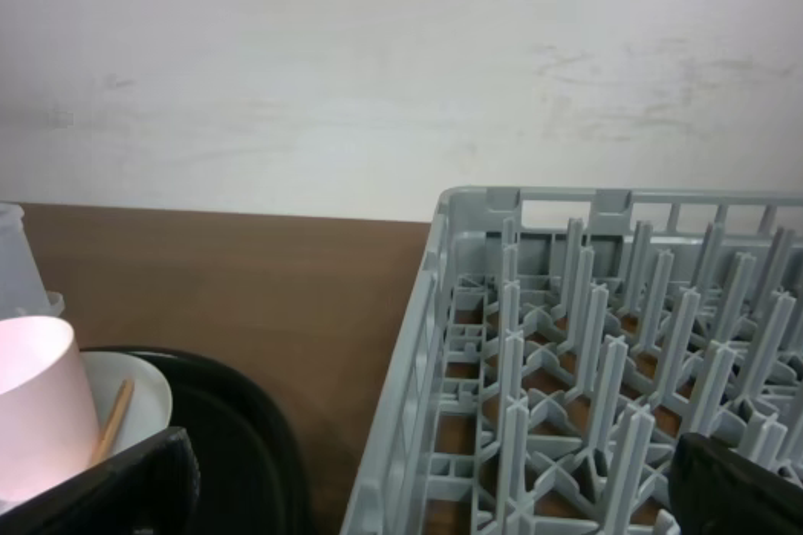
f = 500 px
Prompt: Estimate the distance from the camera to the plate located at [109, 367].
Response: 364 mm

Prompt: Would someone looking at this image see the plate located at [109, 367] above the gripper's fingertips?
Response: Yep

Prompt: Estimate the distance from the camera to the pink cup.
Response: 259 mm

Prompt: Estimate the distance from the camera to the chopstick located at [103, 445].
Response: 305 mm

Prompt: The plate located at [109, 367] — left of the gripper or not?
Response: Yep

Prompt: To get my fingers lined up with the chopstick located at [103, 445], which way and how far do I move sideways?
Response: Left by 204 mm

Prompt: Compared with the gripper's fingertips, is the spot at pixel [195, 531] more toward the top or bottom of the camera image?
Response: Bottom

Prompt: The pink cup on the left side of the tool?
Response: Yep

